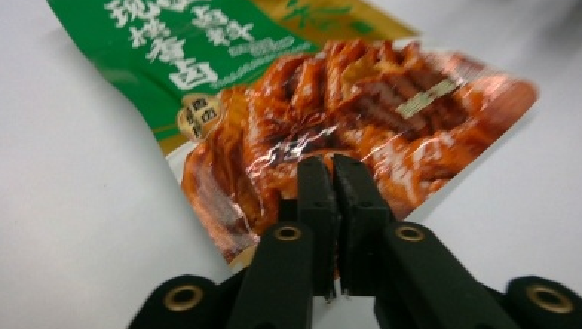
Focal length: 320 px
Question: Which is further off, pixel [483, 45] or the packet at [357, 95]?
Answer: Pixel [483, 45]

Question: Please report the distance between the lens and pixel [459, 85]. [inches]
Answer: 6.5 inches

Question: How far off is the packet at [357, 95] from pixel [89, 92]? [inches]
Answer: 5.9 inches

